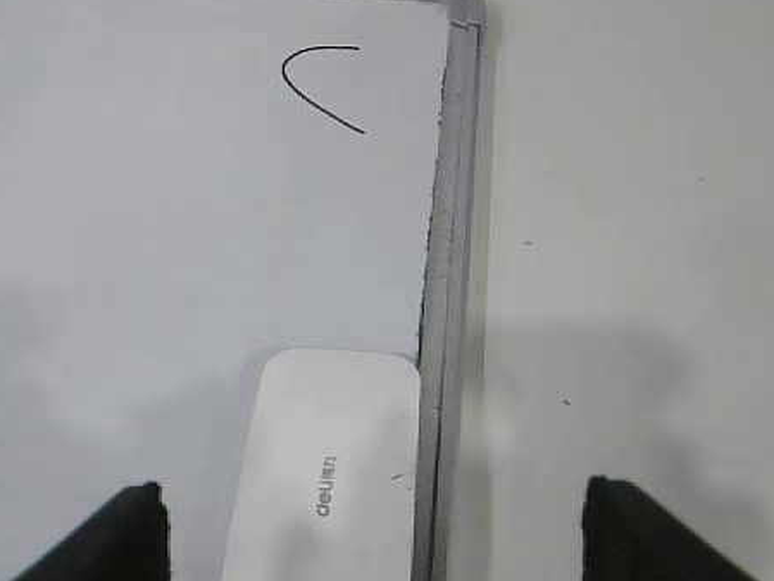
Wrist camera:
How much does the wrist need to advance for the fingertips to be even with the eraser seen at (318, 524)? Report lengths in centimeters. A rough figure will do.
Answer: roughly 13 cm
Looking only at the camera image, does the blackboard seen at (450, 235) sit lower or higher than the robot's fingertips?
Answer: higher
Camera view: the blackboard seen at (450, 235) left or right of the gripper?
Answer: right
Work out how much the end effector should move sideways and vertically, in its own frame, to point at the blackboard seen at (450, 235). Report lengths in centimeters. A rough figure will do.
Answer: right 4 cm; down 4 cm
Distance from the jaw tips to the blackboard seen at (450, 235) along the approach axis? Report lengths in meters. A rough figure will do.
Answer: roughly 0.29 m
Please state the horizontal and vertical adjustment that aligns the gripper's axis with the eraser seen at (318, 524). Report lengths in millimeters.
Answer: left 16 mm; down 91 mm
